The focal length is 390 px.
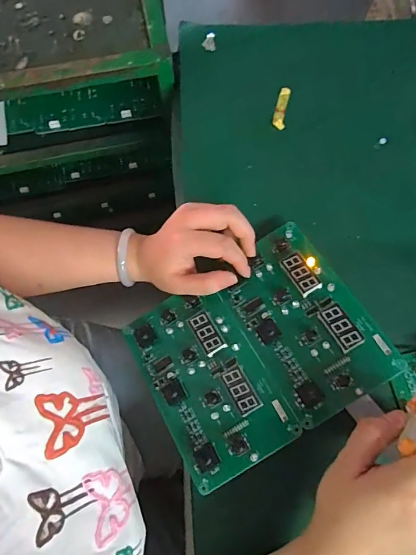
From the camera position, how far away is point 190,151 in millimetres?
424

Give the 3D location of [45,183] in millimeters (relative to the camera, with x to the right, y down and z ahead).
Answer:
(-285, -165, 669)

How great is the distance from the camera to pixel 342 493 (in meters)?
0.270

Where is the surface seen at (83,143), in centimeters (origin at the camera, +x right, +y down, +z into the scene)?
(-18.2, -19.6, 55.7)

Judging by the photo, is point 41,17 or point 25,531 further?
point 41,17

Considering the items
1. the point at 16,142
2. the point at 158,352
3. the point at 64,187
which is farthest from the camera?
the point at 64,187

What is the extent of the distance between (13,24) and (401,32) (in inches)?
17.92

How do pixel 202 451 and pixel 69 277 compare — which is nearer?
pixel 202 451

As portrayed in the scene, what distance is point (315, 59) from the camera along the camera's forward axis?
44.5cm

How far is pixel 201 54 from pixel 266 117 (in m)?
0.114

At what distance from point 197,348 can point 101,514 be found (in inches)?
5.99

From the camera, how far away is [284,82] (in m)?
0.439

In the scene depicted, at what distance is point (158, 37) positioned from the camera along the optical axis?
17.12 inches

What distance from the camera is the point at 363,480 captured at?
0.861ft

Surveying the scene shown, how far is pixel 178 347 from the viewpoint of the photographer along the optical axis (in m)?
0.366

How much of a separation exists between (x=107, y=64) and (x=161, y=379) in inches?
13.52

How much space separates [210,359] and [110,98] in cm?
41.1

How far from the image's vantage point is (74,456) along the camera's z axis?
0.849 feet

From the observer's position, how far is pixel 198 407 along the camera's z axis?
34.5cm

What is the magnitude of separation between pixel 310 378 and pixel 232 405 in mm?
72

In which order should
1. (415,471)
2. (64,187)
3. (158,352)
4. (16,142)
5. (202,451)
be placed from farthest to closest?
(64,187) → (16,142) → (158,352) → (202,451) → (415,471)

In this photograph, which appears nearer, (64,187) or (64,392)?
(64,392)

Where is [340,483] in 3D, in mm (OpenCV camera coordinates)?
(93, 145, 275)
